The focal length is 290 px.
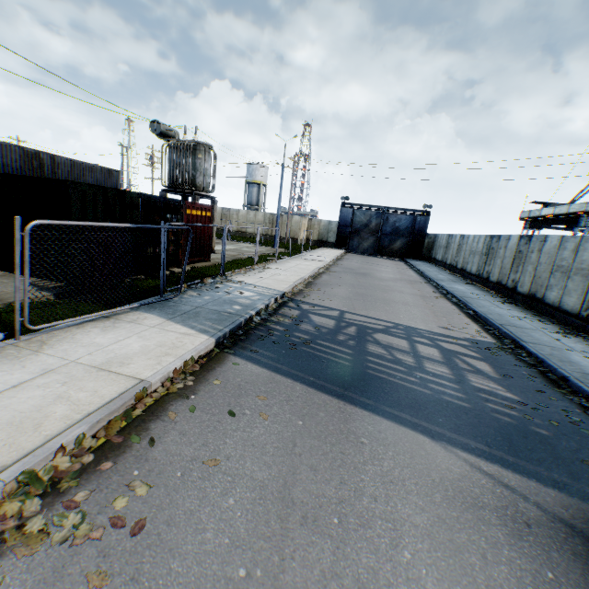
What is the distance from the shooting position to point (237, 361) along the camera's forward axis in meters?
5.86

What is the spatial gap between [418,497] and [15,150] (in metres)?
33.0

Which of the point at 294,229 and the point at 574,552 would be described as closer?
the point at 574,552

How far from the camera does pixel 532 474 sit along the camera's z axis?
381 centimetres

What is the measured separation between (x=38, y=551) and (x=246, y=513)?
166 centimetres

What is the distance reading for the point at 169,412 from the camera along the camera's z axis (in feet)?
13.6

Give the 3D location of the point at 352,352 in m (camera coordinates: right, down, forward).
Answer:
(1.35, 1.37, 6.92)

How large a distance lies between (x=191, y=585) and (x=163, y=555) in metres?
0.35

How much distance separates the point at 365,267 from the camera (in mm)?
24422

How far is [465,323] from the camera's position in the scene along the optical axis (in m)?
10.7

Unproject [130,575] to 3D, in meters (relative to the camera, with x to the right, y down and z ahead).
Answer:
(-1.27, 2.17, 2.27)

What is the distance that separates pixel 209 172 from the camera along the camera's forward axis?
17.8m

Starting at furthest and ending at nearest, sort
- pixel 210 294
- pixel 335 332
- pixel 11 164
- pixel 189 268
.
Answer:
1. pixel 11 164
2. pixel 189 268
3. pixel 210 294
4. pixel 335 332

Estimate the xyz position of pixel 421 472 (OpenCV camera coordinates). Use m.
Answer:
(1.57, 2.19, 3.62)

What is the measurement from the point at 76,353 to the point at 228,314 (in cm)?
356

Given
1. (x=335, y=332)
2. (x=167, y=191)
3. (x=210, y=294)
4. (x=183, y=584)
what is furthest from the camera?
(x=167, y=191)

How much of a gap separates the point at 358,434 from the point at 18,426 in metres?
4.12

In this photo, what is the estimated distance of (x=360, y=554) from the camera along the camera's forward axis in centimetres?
262

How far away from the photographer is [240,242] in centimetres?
3262

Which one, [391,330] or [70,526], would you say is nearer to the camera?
[70,526]

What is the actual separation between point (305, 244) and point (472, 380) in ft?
111

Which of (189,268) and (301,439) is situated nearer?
(301,439)

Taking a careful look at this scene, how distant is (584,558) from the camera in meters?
2.82
